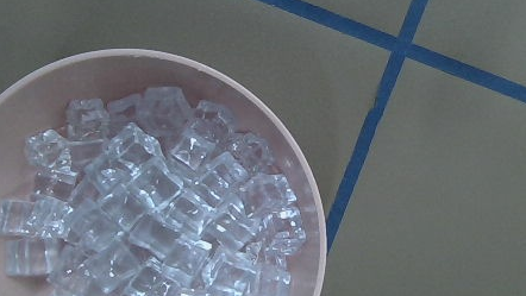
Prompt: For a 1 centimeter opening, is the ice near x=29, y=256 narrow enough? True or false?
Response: False

